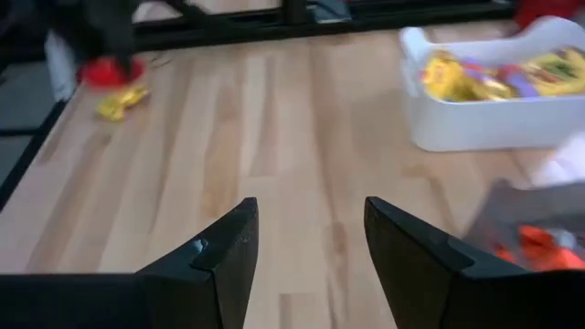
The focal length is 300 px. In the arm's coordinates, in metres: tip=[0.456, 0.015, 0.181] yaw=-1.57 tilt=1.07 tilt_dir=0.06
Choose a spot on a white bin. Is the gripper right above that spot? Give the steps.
White bin: pixel (528, 122)
Spot straight below the gripper: (325, 326)
Offset right in the picture ≈ 0.216 m
Offset up in the picture ≈ 0.167 m
Picture right, in the arm's axes = (cos(yaw), sin(yaw)) = (cos(-1.57), sin(-1.57)) = (0.001, -1.000)
Picture up, in the arm's axes = (-sin(yaw), cos(yaw)) = (1.000, 0.001)
Move = offset right · picture right + offset up · picture up = 0.216 · (0.001, -1.000) + 0.167 · (1.000, 0.001) = (0.167, -0.216) m
New position = tip + move = (0.456, 0.015) + (0.167, -0.216) = (0.623, -0.201) m
Length of the move = √(0.167² + (-0.216)²) = 0.273 m
Lined up (within 0.02 m)? 0.273 ≥ 0.02, so no
